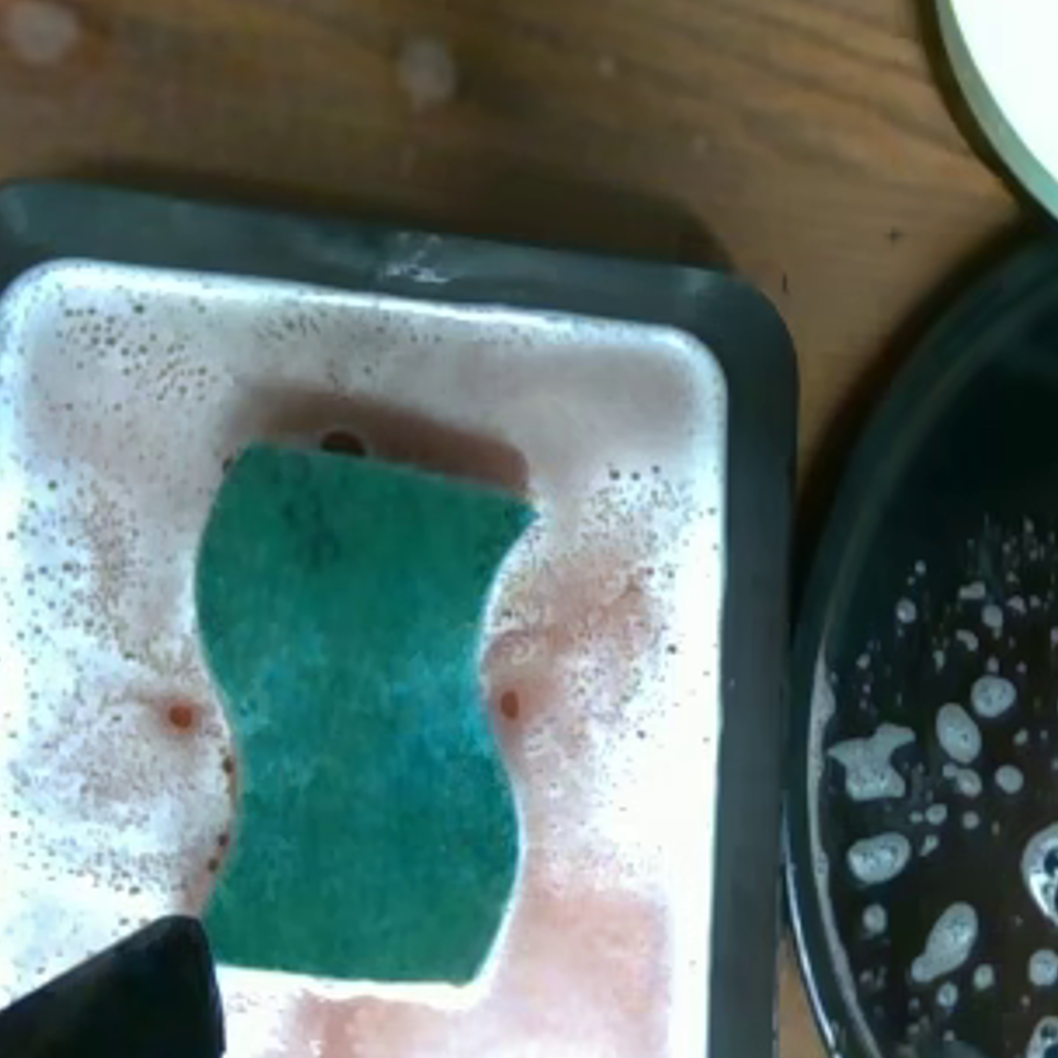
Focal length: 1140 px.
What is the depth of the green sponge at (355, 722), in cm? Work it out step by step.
Physical size ~ 11.6 cm
Edge pixels: (345, 981), (367, 459)
Size in the image = sqrt((367 - 345)**2 + (981 - 459)**2) = 522 px
Depth = focal length * physical size / size in the image = 1140 * 11.6 / 522 = 25.3 cm
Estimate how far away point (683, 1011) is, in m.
0.29
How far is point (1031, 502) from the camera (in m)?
0.33
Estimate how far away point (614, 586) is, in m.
0.29
